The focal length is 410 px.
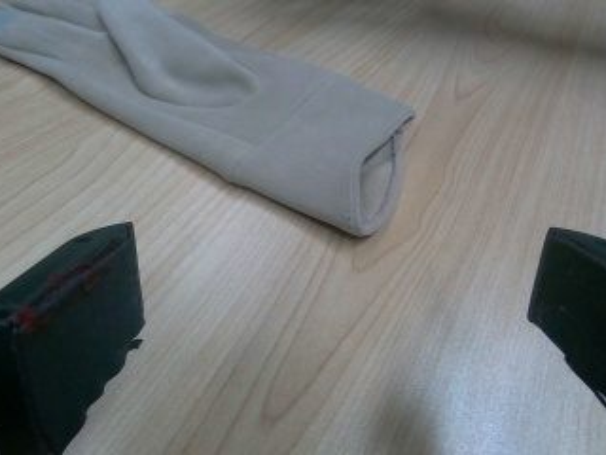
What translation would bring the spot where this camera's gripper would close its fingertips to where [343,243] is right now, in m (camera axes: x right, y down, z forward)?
(0.007, -0.002, 0.040)

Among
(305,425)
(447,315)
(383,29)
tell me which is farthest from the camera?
(383,29)

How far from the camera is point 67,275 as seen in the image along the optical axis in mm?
62

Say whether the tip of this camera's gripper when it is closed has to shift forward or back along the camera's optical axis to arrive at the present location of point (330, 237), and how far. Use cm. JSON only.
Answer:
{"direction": "forward", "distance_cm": 4.2}

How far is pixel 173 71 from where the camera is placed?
204 millimetres

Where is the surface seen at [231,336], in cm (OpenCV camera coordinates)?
(-2.2, 3.4, 12.8)

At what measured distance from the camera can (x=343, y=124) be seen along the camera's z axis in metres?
0.191

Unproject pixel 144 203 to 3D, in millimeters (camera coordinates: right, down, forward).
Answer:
(-62, -9, 159)

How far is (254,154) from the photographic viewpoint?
177 mm

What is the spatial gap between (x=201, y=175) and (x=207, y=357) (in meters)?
0.079

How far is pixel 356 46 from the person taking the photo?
0.817ft

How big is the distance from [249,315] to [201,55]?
139mm

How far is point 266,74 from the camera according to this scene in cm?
21.8

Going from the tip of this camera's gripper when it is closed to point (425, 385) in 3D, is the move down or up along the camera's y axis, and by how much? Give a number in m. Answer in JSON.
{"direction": "down", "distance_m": 0.040}

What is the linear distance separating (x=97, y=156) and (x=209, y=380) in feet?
0.363

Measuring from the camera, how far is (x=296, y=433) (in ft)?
0.366

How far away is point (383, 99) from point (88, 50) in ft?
0.518

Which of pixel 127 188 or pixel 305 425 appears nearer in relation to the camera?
pixel 305 425

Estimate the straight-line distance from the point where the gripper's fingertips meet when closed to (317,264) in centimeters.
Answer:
3.4

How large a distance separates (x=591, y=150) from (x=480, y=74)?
2.90 inches

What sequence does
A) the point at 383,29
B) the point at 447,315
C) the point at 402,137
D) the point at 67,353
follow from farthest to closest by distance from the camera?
the point at 383,29, the point at 402,137, the point at 447,315, the point at 67,353

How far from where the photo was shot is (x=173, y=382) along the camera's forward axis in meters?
0.118

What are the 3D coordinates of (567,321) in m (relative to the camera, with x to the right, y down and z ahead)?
(0.053, 0.019, 0.082)

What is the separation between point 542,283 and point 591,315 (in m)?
0.013

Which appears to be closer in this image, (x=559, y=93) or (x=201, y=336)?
(x=201, y=336)

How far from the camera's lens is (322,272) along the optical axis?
145 mm

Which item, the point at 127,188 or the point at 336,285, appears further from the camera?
the point at 127,188
